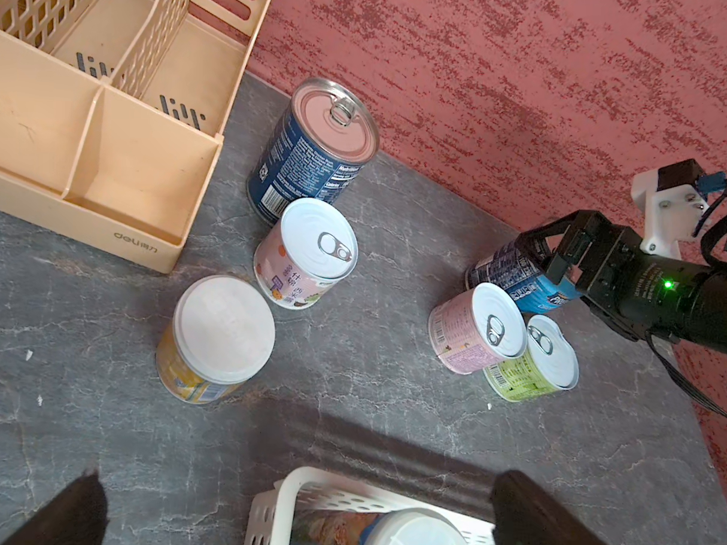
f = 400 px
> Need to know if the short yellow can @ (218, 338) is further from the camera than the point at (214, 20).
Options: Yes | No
No
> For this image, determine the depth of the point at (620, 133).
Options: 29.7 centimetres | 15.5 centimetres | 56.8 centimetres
56.8 centimetres
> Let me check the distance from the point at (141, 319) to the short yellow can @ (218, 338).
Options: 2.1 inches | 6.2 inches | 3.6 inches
3.6 inches
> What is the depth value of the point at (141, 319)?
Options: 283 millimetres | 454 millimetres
283 millimetres
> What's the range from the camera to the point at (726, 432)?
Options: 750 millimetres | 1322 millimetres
750 millimetres
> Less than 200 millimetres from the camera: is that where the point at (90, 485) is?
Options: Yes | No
Yes
